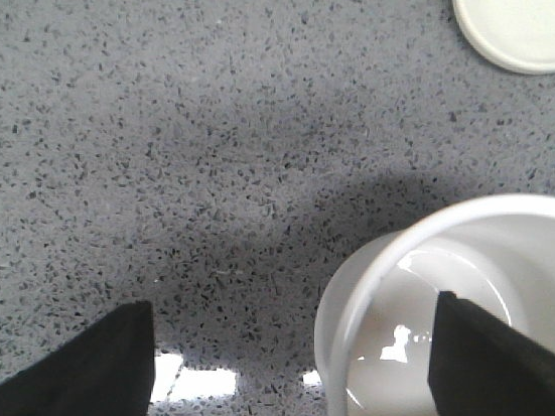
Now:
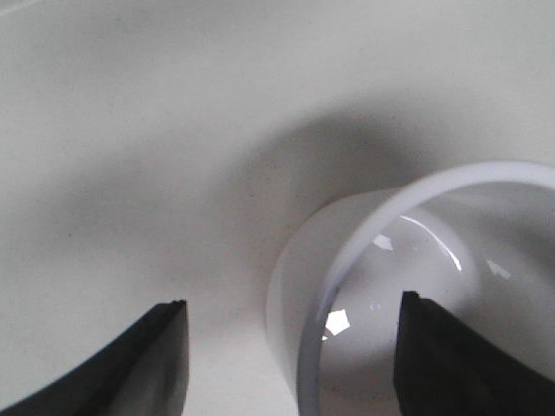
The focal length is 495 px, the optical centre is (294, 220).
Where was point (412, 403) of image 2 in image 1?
on the gripper
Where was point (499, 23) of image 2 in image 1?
out of view
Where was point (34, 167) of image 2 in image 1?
out of view
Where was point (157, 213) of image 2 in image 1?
out of view
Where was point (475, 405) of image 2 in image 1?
on the gripper
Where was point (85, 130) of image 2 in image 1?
out of view
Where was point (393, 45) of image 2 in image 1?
out of view
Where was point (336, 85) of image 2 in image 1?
out of view
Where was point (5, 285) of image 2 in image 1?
out of view
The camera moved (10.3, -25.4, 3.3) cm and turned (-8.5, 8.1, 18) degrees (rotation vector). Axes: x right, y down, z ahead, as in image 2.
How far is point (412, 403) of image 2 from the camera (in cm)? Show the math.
Match in image 1: it moves with the camera, so can't triangulate
Depth ≈ 10.8 cm
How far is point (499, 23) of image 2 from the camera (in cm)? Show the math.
Match in image 1: out of view, so can't triangulate
Depth ≈ 19.4 cm
